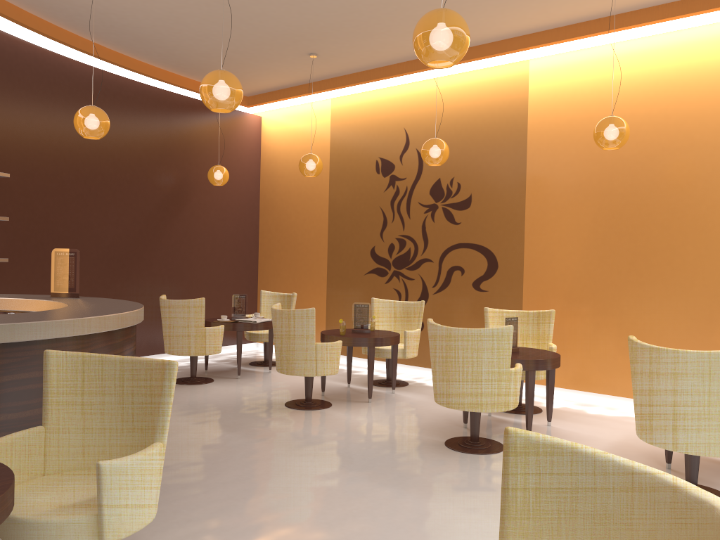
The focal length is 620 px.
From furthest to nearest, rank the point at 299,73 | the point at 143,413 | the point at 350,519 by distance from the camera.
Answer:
the point at 299,73, the point at 350,519, the point at 143,413

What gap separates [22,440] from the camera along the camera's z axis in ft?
8.99

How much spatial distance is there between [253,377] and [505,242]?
11.5 feet

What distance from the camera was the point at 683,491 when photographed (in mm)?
1371

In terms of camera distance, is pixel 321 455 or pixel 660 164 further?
pixel 660 164

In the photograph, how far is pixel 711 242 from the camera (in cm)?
608

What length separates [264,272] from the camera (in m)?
10.1

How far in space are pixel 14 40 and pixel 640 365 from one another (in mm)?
6868

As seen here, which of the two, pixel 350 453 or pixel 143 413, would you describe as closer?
pixel 143 413

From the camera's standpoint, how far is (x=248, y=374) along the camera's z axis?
26.0 ft

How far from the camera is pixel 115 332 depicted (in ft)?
13.1

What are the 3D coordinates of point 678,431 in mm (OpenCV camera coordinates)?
(1934, 979, 3782)

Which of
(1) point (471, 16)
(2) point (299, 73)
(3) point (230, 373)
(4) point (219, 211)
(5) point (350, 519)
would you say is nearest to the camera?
(5) point (350, 519)

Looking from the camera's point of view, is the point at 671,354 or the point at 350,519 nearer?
the point at 350,519

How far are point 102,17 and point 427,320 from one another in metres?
4.80

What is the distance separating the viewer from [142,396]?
9.51 feet

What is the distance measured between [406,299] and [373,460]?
12.8 ft

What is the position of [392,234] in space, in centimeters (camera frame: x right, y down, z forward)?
(45, -48, 851)

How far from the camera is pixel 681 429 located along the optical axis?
3772mm

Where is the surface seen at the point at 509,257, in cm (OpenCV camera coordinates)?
(178, -15, 742)

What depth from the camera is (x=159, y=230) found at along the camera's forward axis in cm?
870

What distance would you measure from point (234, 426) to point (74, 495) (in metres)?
2.89

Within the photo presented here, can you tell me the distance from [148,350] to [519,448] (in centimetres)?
770
